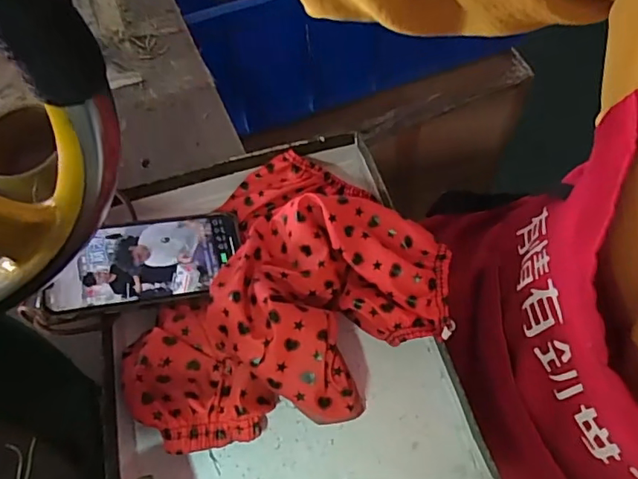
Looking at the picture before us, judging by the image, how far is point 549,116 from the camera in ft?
3.37

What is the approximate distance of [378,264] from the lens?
14.35 inches

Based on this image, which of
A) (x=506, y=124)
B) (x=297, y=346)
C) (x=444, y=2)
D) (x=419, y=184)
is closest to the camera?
(x=444, y=2)

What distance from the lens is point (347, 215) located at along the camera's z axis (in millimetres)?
382

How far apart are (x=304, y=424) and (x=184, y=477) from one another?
88 millimetres

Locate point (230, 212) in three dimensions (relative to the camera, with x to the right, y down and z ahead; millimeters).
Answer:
(-76, -23, 449)

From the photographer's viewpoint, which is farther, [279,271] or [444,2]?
[279,271]

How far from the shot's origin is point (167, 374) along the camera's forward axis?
0.36 metres

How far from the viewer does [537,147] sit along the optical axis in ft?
3.56

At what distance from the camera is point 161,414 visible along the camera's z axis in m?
0.34

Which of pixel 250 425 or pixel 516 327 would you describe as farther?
pixel 516 327

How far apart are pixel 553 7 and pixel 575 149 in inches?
36.39

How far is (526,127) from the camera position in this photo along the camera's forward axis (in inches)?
40.85

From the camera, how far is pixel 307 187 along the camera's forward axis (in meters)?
0.44

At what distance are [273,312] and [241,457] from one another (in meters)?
0.11

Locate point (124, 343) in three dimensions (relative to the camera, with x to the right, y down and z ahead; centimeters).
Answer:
(-15.6, 8.3, 42.2)

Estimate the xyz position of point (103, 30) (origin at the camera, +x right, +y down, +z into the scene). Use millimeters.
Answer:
(-236, -229, 578)

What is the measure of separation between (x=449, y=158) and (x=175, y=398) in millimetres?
743

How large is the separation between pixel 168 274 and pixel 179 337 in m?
0.05

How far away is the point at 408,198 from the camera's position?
3.548ft

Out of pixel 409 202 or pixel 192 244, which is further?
pixel 409 202

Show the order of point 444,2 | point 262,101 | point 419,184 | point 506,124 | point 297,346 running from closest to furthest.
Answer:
point 444,2
point 297,346
point 262,101
point 506,124
point 419,184

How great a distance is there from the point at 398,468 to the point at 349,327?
0.10m
